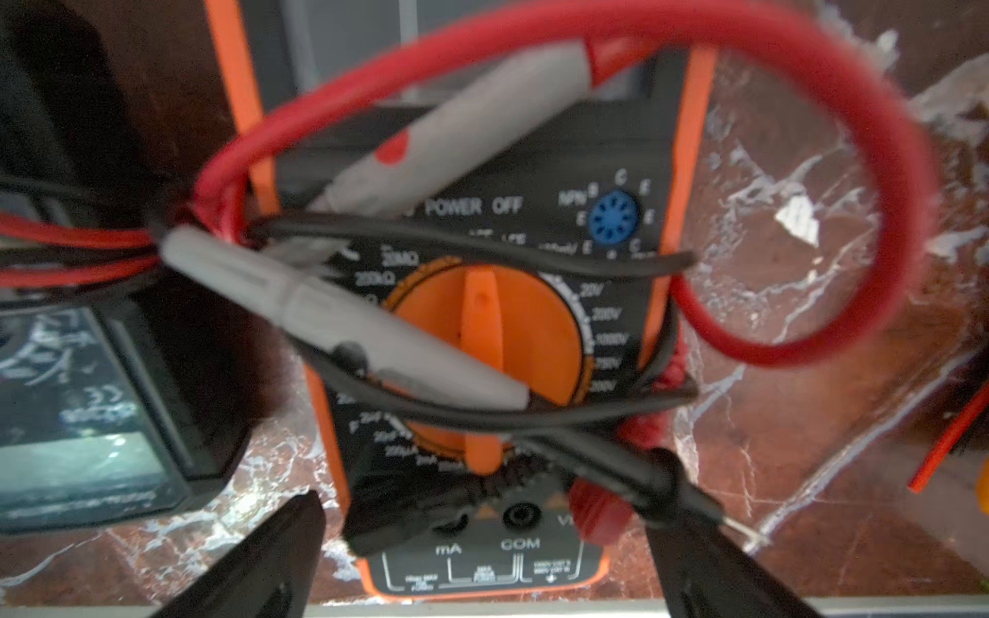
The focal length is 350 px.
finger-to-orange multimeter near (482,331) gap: 6 centimeters
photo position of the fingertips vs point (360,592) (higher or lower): higher
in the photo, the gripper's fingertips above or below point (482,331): below
